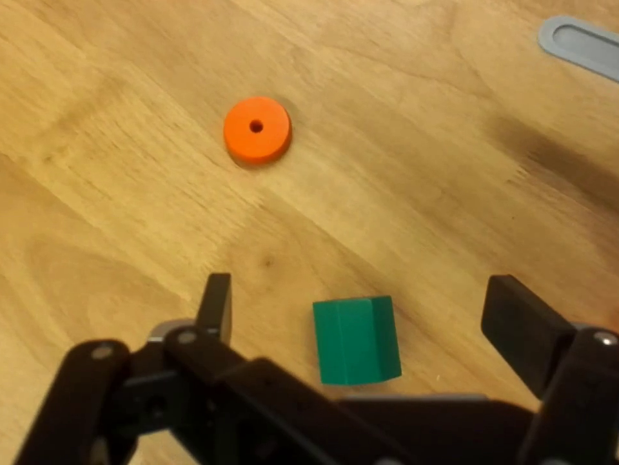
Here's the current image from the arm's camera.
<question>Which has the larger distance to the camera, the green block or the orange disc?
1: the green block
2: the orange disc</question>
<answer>2</answer>
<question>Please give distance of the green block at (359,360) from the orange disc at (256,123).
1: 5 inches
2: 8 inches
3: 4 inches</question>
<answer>1</answer>
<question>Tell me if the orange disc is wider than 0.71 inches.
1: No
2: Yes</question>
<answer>2</answer>
